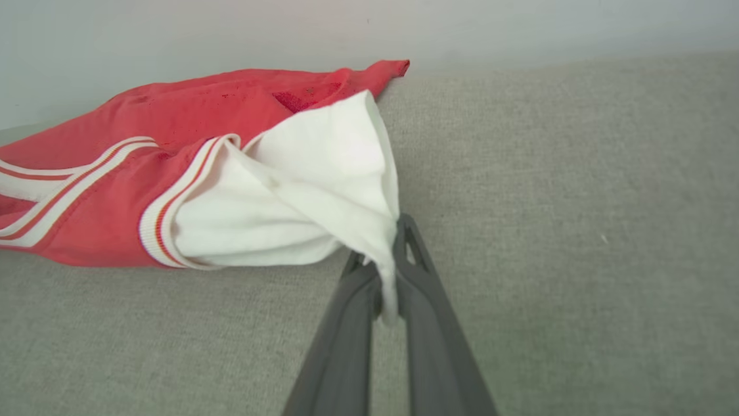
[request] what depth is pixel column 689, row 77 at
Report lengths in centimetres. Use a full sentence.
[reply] The range from the camera to pixel column 689, row 77 is 18.2 centimetres.
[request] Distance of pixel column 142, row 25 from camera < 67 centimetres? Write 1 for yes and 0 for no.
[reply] 1
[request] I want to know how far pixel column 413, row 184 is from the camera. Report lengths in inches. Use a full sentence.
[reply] Pixel column 413, row 184 lies at roughly 7.1 inches from the camera.
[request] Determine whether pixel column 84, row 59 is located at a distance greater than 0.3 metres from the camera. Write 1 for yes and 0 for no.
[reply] 1
